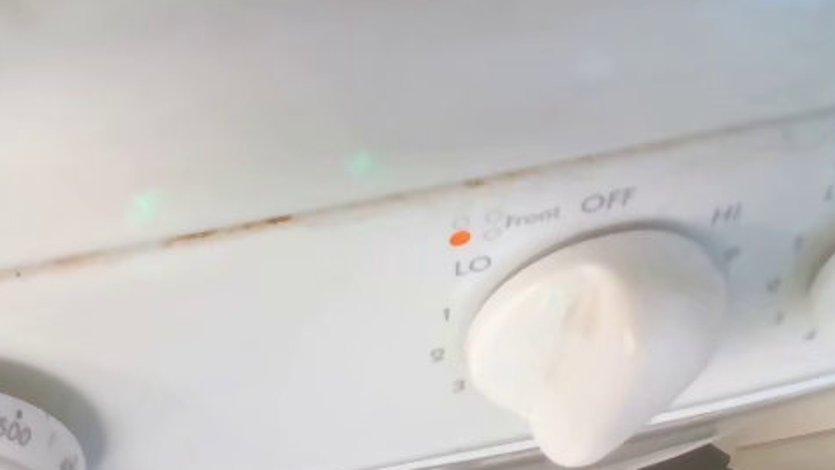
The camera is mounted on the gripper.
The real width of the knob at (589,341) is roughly 5 centimeters.
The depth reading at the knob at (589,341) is 19 centimeters.
